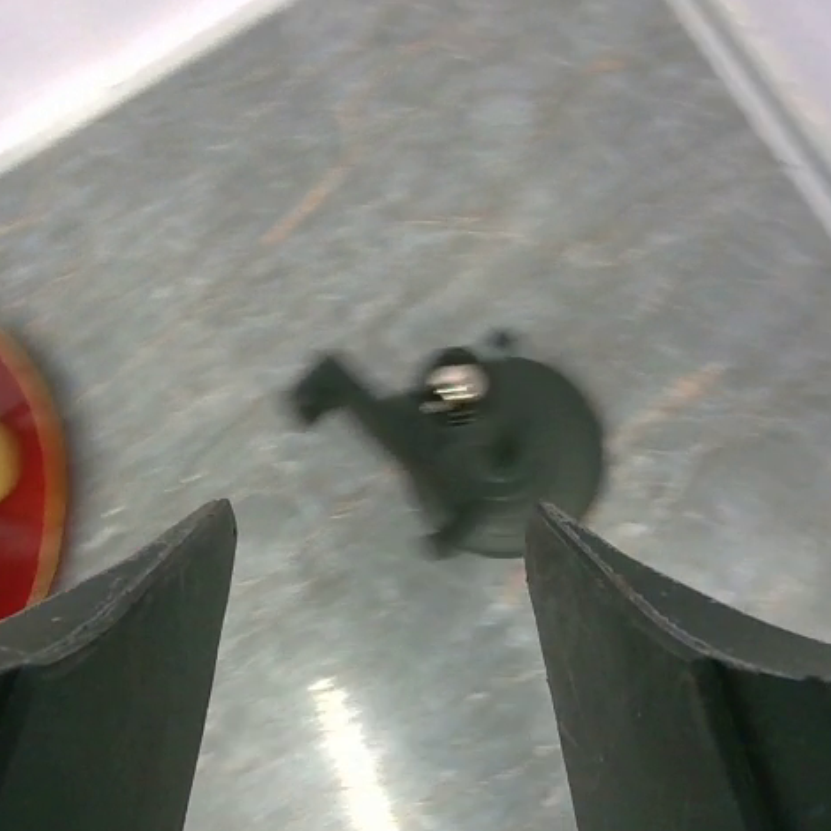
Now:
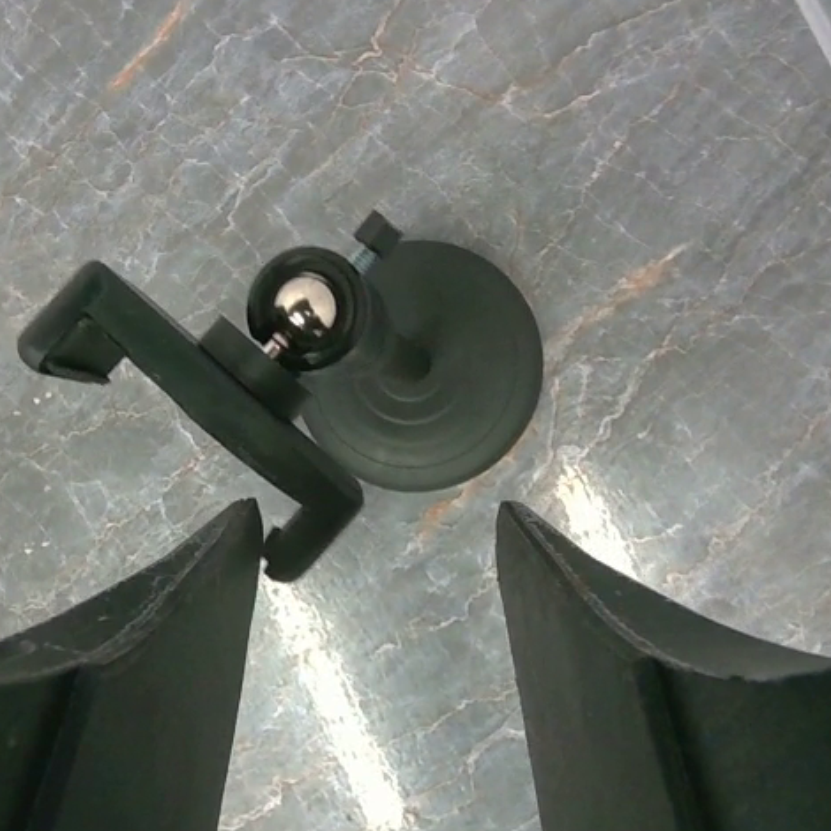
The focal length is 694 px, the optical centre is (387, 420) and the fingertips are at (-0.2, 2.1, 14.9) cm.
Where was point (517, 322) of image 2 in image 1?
[582, 421]
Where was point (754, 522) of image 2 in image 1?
[794, 590]
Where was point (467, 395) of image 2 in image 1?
[544, 477]
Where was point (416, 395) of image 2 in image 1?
[504, 477]
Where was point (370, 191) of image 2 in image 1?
[467, 319]
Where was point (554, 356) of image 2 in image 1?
[612, 449]
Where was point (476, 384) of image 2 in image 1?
[551, 469]
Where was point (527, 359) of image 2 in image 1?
[591, 451]
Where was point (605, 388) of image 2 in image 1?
[659, 475]
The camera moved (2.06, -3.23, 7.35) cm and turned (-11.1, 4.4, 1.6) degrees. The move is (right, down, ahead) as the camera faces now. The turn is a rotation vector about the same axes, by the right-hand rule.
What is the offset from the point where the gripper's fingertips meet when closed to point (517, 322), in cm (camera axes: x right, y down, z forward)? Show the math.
In image 1: (582, 421)
Lens distortion: small
Without the rotation = (582, 421) rotated by (11.1, -4.4, -1.6) degrees = (527, 281)
Shift in y = 281 - 322 = -41 px
Pixels from centre = 281 - 420 = -139 px
Depth = (focal length · move down - pixels from centre · move ahead) / shift = (694 · (-3.23) - (-139) · 7.35) / (-41) = (-2241.62 - (-1021.65)) / (-41) = -1219.97 / (-41) = 29.8 cm
Right of the camera = (x - centre x) · depth / focal length = (517 - 387) · 29.8 / 694 = 5.6 cm
Down from the camera = (y - centre y) · depth / focal length = (322 - 420) · 29.8 / 694 = -4.2 cm
Offset = (right, down, depth) - fingertips = (5.6, -4.2, 29.8) - (-0.2, 2.1, 14.9) = (5.8, -6.3, 14.9) cm
Between the fingers? no
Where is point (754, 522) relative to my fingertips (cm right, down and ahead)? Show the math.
In image 1: (794, 590)
Lens distortion: small
Without the rotation = (794, 590) rotated by (11.1, -4.4, -1.6) degrees = (718, 438)
Shift in y = 438 - 522 = -84 px
Pixels from centre = 438 - 420 = 18 px
Depth = (focal length · move down - pixels from centre · move ahead) / shift = (694 · (-3.23) - 18 · 7.35) / (-84) = (-2241.62 - 132.3) / (-84) = -2373.92 / (-84) = 28.3 cm
Right of the camera ≈ 15.2 cm
Down from the camera ≈ 4.2 cm
Offset = (right, down, depth) - fingertips = (15.2, 4.2, 28.3) - (-0.2, 2.1, 14.9) = (15.4, 2.1, 13.4) cm
Between the fingers? no
